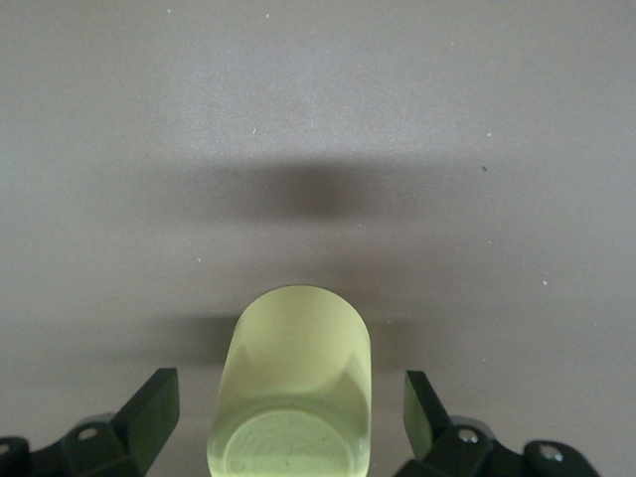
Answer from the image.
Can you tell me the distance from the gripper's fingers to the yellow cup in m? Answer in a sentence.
Right now, the yellow cup is 0.040 meters from the gripper tips.
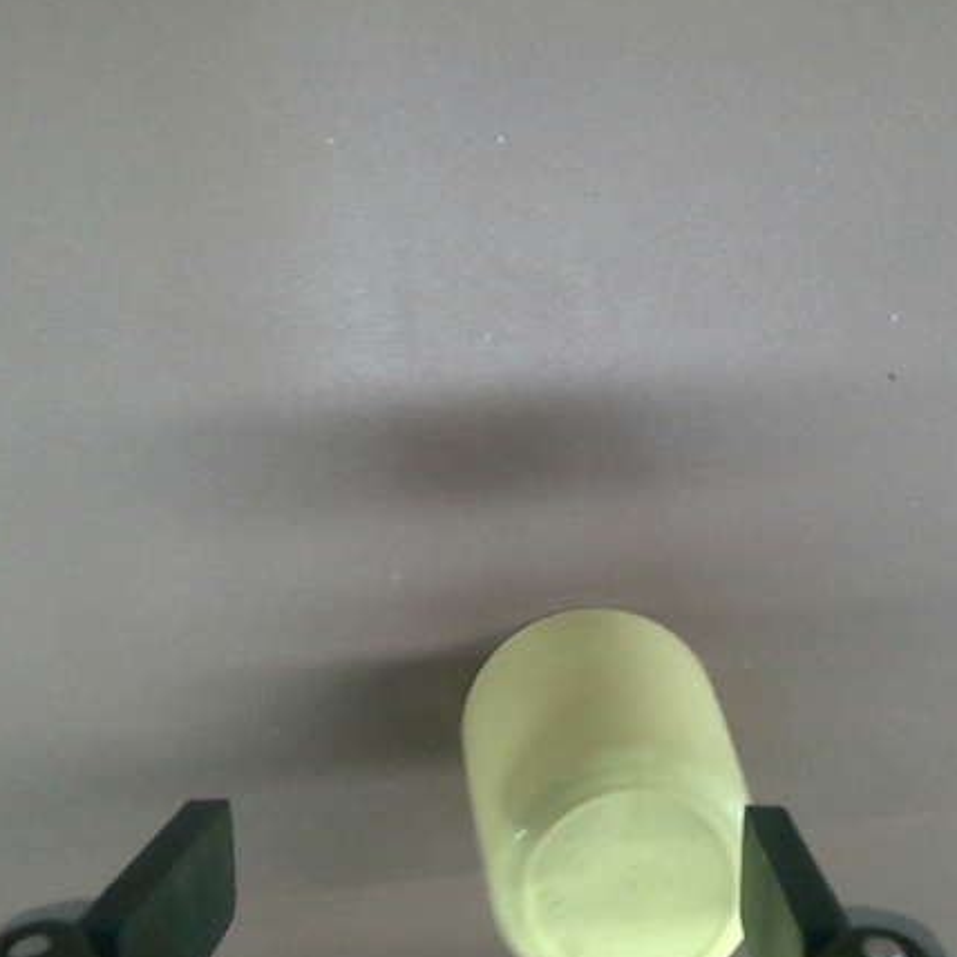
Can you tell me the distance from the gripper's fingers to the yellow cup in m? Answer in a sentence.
Right now, the yellow cup is 0.027 meters from the gripper tips.
